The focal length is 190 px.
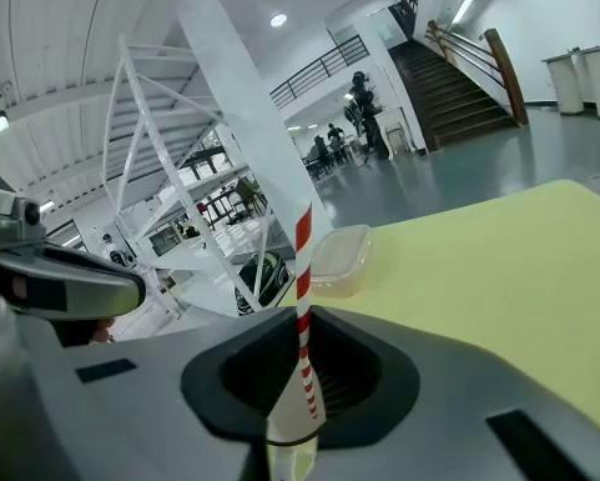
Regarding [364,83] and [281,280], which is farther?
[364,83]

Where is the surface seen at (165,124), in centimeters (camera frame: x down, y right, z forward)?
(-64.9, -79.7, 83.4)

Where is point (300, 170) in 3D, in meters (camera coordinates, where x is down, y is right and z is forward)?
(-0.441, -0.001, 1.135)

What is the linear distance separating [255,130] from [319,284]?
3.268ft

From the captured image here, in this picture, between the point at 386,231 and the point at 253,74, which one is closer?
the point at 386,231

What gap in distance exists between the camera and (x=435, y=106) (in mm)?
2155

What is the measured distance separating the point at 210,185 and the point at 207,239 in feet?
1.295

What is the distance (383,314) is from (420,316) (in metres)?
0.051

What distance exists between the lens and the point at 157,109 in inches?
45.96

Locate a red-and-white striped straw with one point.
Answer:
(302, 259)

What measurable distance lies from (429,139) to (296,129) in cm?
560.9

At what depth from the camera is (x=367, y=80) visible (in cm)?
246.4

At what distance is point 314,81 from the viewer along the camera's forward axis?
5080mm

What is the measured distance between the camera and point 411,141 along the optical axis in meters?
2.471

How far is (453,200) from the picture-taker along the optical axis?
39.50 inches

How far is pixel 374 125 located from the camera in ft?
8.958

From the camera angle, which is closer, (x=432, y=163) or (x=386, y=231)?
(x=386, y=231)

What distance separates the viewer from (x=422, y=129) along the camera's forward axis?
6.315 feet
